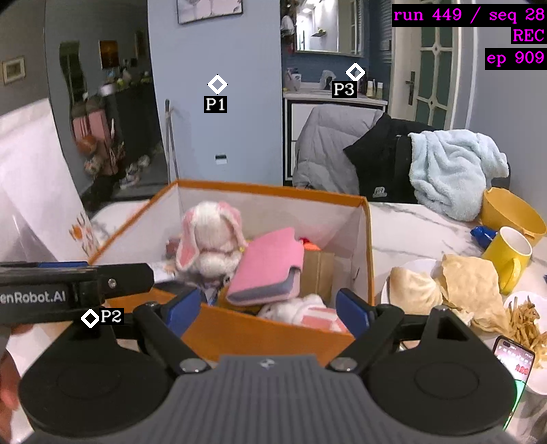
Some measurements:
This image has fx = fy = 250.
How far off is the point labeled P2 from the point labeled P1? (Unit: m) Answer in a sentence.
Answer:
Between the point labeled P1 and the point labeled P2, the distance is 1.80 m.
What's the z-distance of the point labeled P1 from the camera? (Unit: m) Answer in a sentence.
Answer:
The point labeled P1 is at a depth of 1.52 m.
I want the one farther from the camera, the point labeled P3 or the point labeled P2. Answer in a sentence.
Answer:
In this photo, of the point labeled P3 and the point labeled P2, the more distant one is the point labeled P3.
